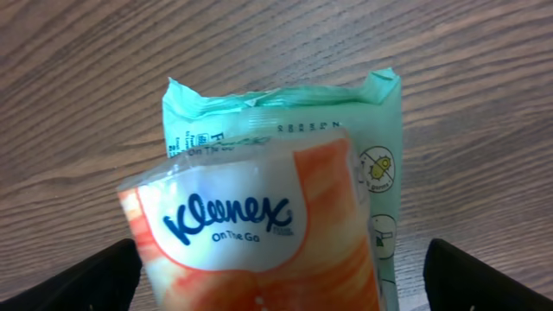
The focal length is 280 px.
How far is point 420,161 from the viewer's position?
177 millimetres

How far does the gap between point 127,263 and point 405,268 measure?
6.70 inches

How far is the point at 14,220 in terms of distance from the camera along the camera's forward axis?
0.227 meters

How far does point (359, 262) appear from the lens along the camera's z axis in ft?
0.205

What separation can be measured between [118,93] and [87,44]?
0.137ft

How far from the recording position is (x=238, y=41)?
0.184 m

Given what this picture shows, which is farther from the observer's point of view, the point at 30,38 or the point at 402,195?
the point at 30,38

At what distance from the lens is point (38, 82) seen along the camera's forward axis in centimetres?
20.9

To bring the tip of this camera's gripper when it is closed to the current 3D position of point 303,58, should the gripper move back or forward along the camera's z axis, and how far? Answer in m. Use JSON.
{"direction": "forward", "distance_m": 0.085}

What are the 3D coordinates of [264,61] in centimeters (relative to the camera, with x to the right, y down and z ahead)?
(-0.8, -6.2, 18.4)

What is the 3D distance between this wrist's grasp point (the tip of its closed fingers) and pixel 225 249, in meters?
0.039

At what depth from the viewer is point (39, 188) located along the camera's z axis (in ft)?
0.721

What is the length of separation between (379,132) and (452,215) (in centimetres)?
13.9

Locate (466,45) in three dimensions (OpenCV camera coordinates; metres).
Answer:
(0.112, -0.066, 0.166)

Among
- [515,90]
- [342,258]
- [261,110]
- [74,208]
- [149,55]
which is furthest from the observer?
[74,208]

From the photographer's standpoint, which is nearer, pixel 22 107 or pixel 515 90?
pixel 515 90

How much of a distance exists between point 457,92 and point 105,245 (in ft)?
0.888

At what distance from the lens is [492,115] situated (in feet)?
0.551

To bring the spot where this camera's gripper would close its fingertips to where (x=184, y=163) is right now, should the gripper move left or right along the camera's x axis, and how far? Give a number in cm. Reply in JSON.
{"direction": "left", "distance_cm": 2.0}

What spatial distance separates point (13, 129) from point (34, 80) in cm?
4.3

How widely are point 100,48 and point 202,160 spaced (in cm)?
19.2

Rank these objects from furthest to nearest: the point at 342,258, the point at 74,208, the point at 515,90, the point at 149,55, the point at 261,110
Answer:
the point at 74,208 → the point at 149,55 → the point at 515,90 → the point at 261,110 → the point at 342,258

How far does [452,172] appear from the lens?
0.175 m

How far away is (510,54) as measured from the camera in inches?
6.41

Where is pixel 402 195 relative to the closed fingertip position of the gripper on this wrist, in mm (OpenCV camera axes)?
(82, -8, 86)

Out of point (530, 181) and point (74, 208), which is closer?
point (530, 181)

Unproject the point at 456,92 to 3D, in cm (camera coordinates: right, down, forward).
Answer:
(10.9, -3.9, 16.9)
